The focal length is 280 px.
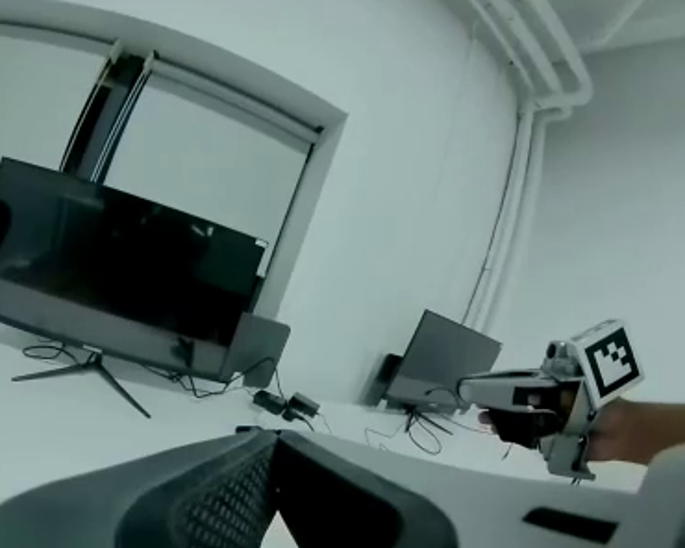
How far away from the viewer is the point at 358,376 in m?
1.203

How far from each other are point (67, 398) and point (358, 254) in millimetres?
1017

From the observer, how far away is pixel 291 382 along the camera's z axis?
1009 mm

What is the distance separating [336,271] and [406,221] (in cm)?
40.7

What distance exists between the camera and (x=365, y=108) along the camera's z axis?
1.037 meters

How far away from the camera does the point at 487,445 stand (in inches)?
45.94

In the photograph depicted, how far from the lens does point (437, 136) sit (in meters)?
1.286

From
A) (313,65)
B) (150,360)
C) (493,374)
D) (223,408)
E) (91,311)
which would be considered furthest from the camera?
(313,65)

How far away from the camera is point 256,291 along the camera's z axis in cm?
112.2

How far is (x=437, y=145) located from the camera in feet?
4.236

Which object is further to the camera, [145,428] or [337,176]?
[337,176]

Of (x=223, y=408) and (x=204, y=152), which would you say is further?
(x=204, y=152)

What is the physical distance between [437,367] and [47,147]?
5.447ft

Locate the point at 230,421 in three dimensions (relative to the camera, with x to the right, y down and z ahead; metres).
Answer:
(-0.277, 0.384, 0.623)

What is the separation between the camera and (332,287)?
3.443 feet

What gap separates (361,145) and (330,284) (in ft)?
1.773

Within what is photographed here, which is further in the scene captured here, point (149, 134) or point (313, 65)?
point (313, 65)

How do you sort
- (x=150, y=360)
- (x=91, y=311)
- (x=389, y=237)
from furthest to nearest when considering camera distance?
(x=389, y=237), (x=150, y=360), (x=91, y=311)

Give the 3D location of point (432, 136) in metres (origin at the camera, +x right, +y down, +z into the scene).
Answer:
(0.431, -0.635, 1.266)

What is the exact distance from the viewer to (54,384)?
0.384m

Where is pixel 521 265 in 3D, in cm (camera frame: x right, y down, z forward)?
(109.1, -6.3, 165.3)

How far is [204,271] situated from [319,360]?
0.661m

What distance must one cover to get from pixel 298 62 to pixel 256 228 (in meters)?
0.635
